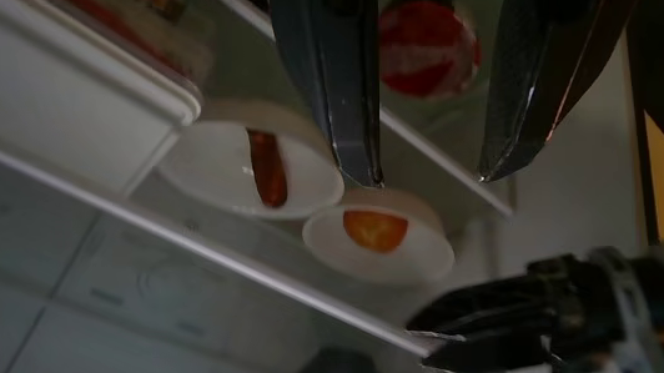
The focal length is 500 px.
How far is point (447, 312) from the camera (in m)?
0.257
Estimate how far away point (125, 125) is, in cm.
34.2
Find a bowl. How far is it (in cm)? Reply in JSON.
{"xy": [423, 257], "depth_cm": 56.4}
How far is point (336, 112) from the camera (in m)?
0.080
